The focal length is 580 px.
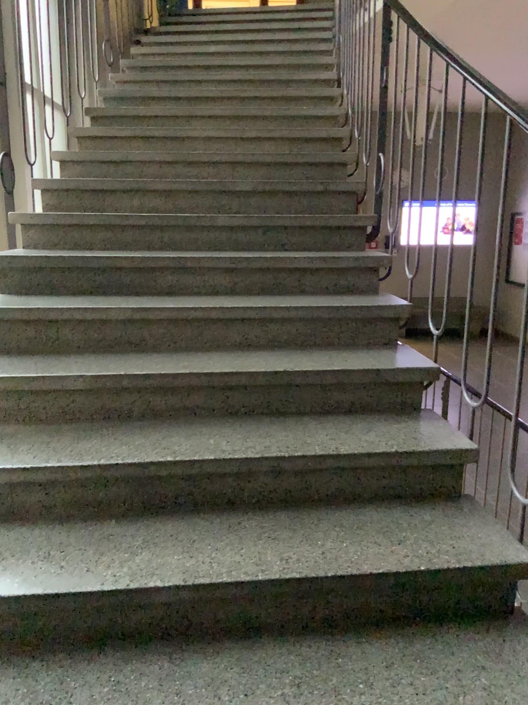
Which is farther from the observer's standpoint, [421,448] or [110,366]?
[110,366]

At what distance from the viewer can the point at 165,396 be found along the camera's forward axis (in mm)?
1849

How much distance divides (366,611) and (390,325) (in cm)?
109

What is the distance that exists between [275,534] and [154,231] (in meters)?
1.57

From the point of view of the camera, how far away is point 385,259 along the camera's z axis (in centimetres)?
241

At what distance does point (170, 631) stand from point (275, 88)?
3583 millimetres

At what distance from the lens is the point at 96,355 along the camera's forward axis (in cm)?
193

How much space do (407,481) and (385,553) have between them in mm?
310

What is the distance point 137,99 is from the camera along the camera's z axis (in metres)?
3.88

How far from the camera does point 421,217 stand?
78.4 inches

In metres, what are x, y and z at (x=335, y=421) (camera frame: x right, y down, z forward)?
(0.23, 0.24, 1.82)

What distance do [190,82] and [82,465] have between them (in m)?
3.41

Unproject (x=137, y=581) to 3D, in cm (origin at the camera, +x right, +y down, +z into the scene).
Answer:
(-27, 52, 128)

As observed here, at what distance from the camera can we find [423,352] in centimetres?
210

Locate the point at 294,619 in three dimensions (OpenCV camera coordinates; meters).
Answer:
(0.07, 0.63, 1.34)

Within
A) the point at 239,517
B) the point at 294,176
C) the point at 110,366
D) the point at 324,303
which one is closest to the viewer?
the point at 239,517

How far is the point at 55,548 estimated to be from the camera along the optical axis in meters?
1.39

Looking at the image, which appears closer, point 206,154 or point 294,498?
point 294,498

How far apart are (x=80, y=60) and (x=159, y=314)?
7.48 feet

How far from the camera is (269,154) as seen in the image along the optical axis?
10.4ft

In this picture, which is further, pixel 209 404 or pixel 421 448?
pixel 209 404

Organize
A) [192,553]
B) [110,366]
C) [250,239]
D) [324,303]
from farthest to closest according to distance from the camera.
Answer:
[250,239] → [324,303] → [110,366] → [192,553]

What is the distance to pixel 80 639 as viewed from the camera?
1297 mm
